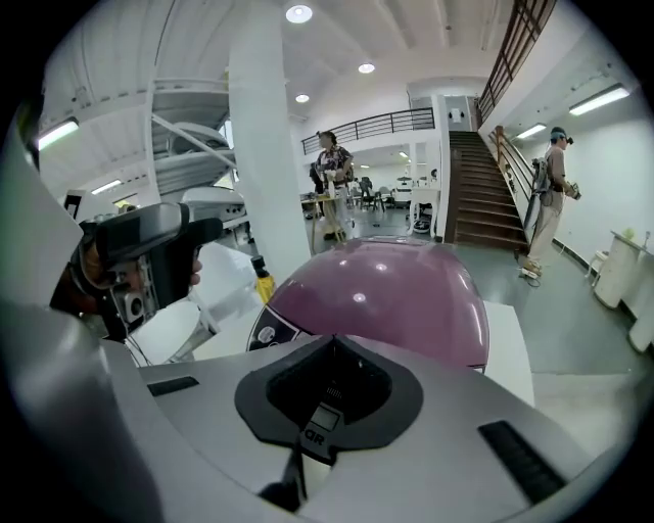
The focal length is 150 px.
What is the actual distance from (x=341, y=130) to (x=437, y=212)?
238.67 inches

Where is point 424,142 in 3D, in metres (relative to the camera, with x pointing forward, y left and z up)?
(4.105, -3.121, 4.094)

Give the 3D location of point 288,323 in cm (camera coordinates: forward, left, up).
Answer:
(14.0, 4.4, -6.1)

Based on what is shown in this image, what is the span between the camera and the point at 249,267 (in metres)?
1.16

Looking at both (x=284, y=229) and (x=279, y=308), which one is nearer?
(x=279, y=308)

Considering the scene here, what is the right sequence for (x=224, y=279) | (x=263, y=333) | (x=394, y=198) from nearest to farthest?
(x=263, y=333) → (x=224, y=279) → (x=394, y=198)

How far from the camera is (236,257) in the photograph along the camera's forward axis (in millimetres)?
1371

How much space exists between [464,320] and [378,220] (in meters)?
3.85

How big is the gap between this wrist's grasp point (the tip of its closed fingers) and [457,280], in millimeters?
163

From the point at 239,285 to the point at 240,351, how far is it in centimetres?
71.0

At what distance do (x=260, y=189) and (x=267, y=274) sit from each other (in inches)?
20.65

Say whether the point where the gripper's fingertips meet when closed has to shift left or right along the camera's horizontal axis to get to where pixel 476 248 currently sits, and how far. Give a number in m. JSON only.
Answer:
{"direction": "right", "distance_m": 1.992}

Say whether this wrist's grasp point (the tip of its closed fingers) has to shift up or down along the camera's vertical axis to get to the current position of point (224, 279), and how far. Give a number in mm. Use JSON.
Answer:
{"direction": "down", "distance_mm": 90}

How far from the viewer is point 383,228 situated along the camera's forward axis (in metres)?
2.99

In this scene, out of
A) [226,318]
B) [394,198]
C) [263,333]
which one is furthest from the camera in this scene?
[394,198]

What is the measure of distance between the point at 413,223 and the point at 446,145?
48.99 inches

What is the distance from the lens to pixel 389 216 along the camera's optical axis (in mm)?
3971

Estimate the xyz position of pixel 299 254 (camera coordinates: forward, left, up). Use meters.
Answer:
(0.954, 0.216, 0.036)

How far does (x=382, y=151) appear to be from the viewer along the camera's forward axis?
533.6 cm

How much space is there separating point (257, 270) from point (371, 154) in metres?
7.13

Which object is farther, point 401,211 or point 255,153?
point 401,211

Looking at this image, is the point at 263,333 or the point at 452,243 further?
the point at 452,243

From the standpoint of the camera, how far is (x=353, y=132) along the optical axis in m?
5.28

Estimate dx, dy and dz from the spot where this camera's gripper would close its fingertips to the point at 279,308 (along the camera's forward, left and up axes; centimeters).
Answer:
(5.2, 5.3, 0.0)

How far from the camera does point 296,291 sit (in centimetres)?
16.9

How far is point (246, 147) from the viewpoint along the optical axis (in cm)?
58.8

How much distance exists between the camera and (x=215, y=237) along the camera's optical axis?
0.483 feet
